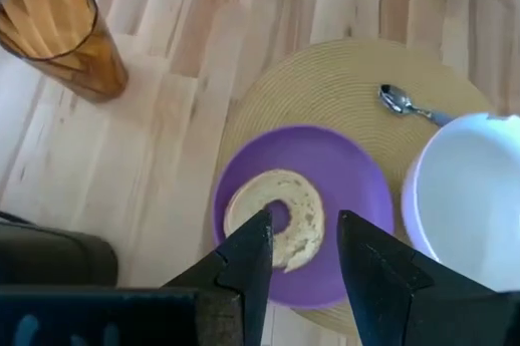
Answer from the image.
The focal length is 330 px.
* **TCP lateral offset to the bagel @ (279,185):** left 1.2 centimetres
* **the bagel @ (279,185) forward separation from the fingertips along the gripper's axis:** 23.1 centimetres
